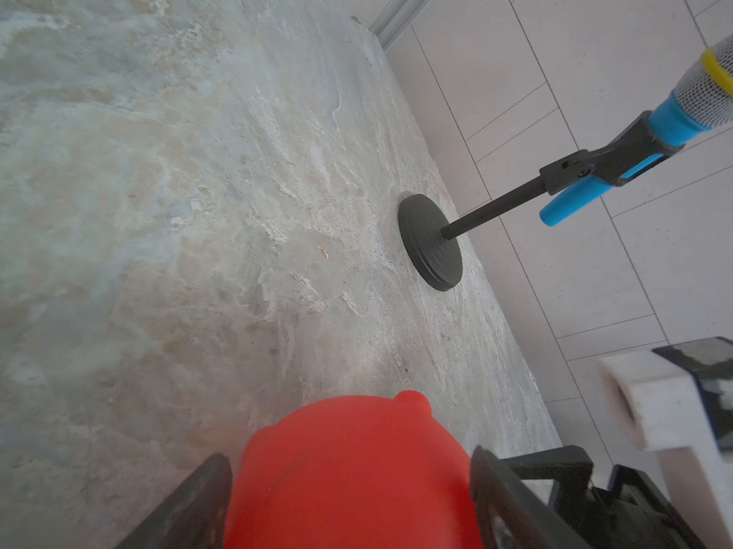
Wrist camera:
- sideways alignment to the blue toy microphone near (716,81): Right: 22.9 cm.
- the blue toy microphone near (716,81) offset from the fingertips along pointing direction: 16.5 cm.
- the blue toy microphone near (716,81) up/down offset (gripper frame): Up: 10.9 cm.
